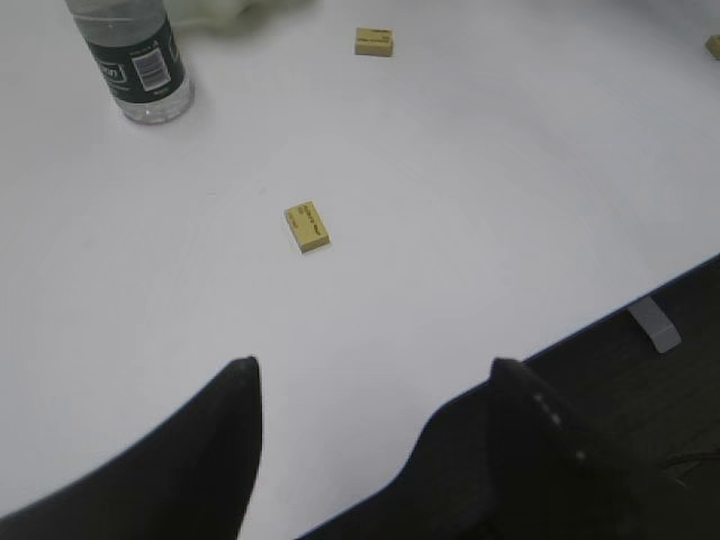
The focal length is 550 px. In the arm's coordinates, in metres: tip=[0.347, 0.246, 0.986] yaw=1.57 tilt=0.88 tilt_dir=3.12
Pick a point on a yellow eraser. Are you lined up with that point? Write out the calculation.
Yellow eraser: pixel (304, 218)
Going straight down, the gripper lands at: (353, 498)
Error right in the image ~ -0.038 m
Error up in the image ~ 0.176 m
Image right, in the arm's axes = (cos(yaw), sin(yaw)) = (cos(1.57), sin(1.57)) = (0.001, 1.000)
Image up, in the arm's axes = (-sin(yaw), cos(yaw)) = (-1.000, 0.001)
Move = error right * image right + error up * image up = -0.038 * (0.001, 1.000) + 0.176 * (-1.000, 0.001) = (-0.176, -0.038) m
New position = tip + move = (0.347, 0.246) + (-0.176, -0.038) = (0.171, 0.208) m
Length of the move = sqrt((-0.176)**2 + (-0.038)**2) = 0.180 m
Lined up (within 0.02 m)? 0.180 >= 0.02, so no
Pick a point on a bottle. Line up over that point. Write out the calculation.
Bottle: pixel (126, 33)
Going straight down, the gripper lands at: (353, 498)
Error right in the image ~ -0.157 m
Error up in the image ~ 0.273 m
Image right, in the arm's axes = (cos(yaw), sin(yaw)) = (cos(1.57), sin(1.57)) = (0.001, 1.000)
Image up, in the arm's axes = (-sin(yaw), cos(yaw)) = (-1.000, 0.001)
Move = error right * image right + error up * image up = -0.157 * (0.001, 1.000) + 0.273 * (-1.000, 0.001) = (-0.273, -0.157) m
New position = tip + move = (0.347, 0.246) + (-0.273, -0.157) = (0.074, 0.089) m
Length of the move = sqrt((-0.273)**2 + (-0.157)**2) = 0.315 m
Already lined up (within 0.02 m)? 0.315 >= 0.02, so no
